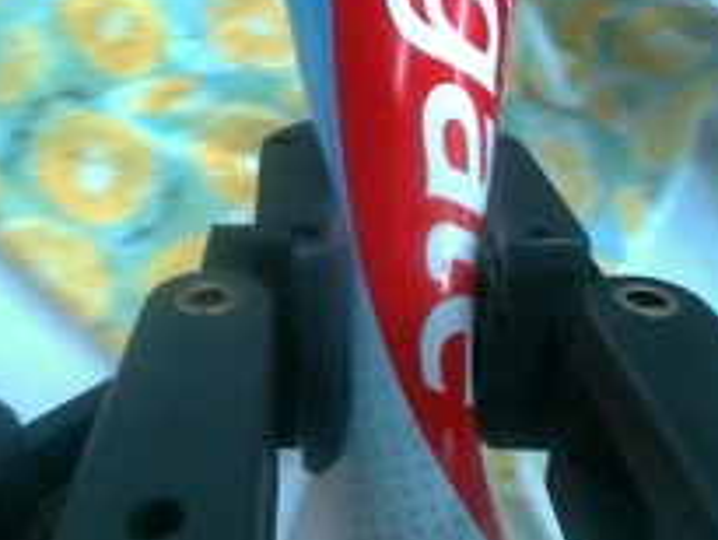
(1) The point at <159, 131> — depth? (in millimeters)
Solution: 297 millimeters
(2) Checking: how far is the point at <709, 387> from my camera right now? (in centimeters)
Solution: 6.8 centimeters
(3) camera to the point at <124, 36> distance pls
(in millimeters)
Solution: 308 millimeters
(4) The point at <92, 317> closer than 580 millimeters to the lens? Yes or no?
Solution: yes
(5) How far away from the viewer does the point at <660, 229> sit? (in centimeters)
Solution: 35.3 centimeters
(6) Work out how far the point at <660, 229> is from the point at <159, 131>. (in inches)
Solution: 8.9 inches
